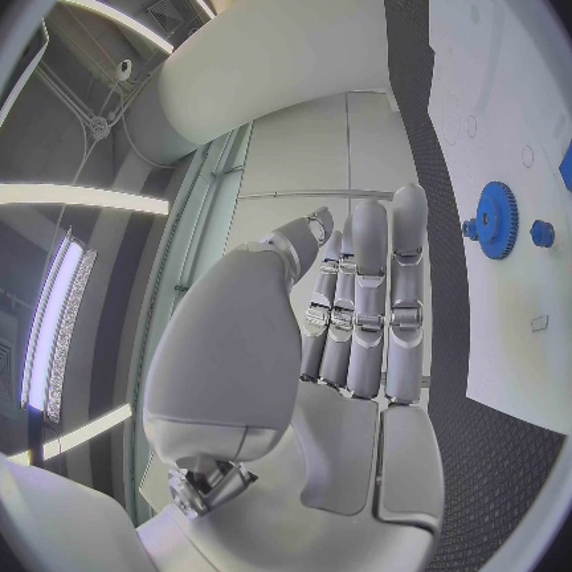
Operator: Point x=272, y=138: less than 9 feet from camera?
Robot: Yes.
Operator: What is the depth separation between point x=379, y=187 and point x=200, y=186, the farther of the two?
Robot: 2.9 feet.
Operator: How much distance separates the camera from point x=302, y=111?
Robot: 4.2 feet.
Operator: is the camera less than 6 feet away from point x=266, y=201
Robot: Yes.
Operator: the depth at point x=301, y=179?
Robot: 3.9 feet.
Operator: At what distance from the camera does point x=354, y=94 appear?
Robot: 3.7 feet.
